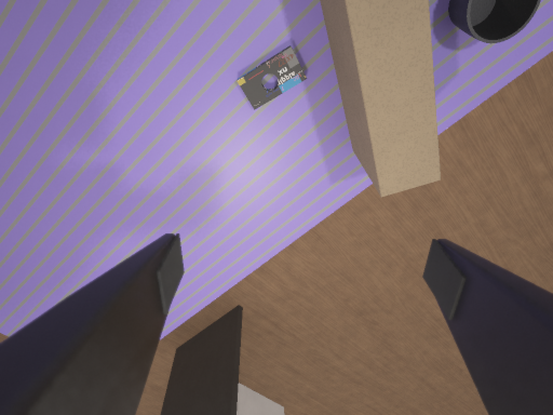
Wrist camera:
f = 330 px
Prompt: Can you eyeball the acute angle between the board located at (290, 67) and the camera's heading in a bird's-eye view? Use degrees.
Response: 64

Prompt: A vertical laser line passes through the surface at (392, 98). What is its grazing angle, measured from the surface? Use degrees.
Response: 90

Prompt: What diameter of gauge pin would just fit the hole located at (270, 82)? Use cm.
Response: 1.9

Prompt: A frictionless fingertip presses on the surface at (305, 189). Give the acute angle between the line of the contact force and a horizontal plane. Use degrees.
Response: 90

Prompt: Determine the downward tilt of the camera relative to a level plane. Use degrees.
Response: 58

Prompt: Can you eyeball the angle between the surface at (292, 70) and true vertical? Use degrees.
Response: 90

